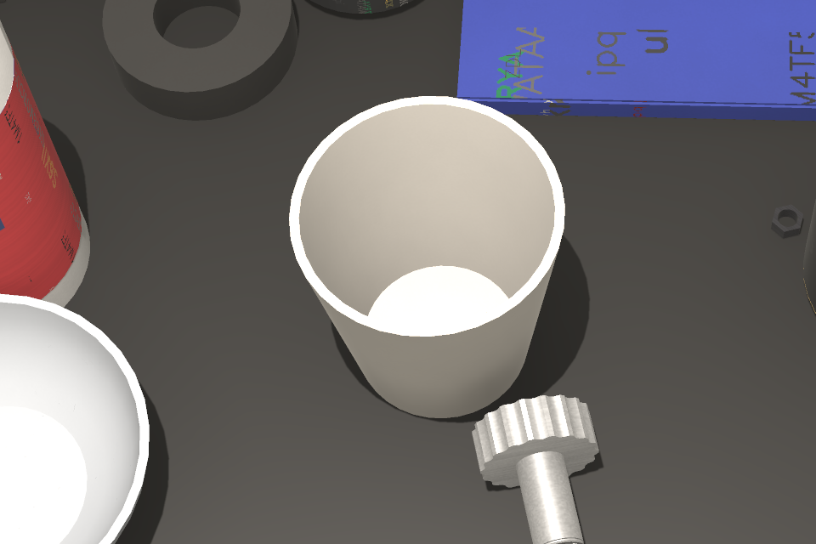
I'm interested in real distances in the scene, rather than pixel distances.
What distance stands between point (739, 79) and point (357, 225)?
0.15 m

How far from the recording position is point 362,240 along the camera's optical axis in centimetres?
67.6

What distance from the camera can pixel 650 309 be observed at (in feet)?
2.29

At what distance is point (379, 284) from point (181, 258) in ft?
0.24

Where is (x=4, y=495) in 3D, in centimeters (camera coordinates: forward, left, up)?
(67.7, 13.3, -7.4)

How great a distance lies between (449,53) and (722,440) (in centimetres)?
18.0

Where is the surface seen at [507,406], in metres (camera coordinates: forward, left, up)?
(0.644, -0.031, -0.042)

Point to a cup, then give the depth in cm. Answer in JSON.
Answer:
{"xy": [430, 247], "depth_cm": 69.8}

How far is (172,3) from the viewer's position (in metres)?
0.76

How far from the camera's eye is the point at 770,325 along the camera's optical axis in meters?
0.69

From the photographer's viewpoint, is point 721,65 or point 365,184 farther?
point 721,65

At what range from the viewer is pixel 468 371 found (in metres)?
0.64

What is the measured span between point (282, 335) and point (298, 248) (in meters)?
0.09

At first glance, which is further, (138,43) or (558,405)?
(138,43)

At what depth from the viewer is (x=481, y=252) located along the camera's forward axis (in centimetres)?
69.3

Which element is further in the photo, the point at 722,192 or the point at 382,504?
the point at 722,192

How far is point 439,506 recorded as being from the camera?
66.9 cm

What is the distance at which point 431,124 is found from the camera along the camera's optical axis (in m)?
0.65
